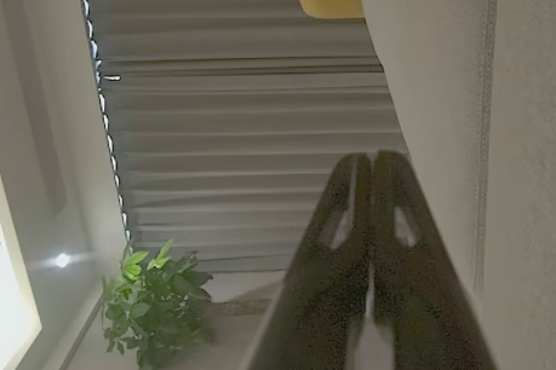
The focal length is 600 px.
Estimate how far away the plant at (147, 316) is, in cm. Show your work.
Actual size ≈ 61.6 cm
Endpoints: (103, 320), (206, 311)
Apparent size = √((206 - 103)² + (320 - 311)²) = 103 px
Distance = focal length · actual size / apparent size = 600 · 61.6 / 103 = 358.8 cm
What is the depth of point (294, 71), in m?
3.98
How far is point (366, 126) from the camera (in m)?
4.15
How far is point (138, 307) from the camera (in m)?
3.57
